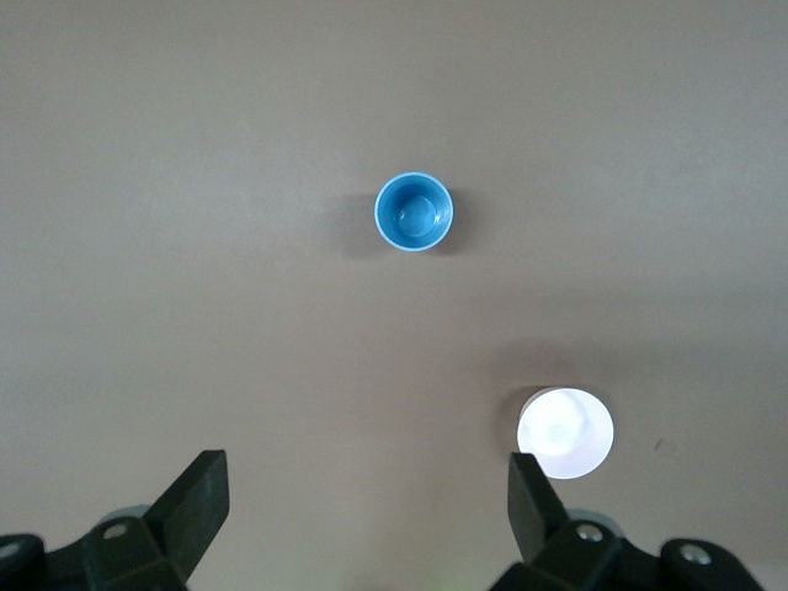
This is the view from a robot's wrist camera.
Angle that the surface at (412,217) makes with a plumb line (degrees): 87
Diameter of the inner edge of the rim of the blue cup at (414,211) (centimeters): 7.6
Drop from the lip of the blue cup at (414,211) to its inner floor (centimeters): 7.9
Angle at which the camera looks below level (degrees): 83
